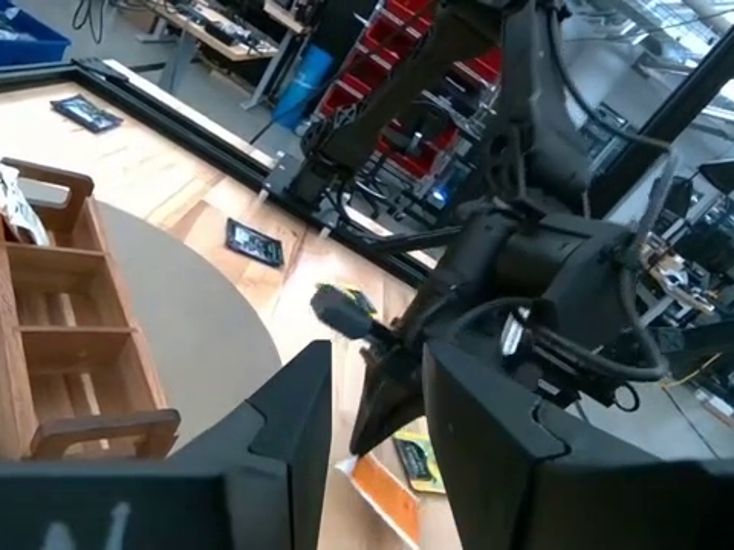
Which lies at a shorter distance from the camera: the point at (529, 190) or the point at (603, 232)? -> the point at (603, 232)
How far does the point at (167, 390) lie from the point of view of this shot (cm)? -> around 35.2 centimetres
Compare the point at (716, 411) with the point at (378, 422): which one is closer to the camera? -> the point at (378, 422)
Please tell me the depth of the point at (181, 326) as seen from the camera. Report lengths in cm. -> around 41.2 centimetres
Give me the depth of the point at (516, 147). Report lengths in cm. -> around 34.2 centimetres
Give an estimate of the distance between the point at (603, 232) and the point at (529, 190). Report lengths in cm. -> around 6.4 centimetres
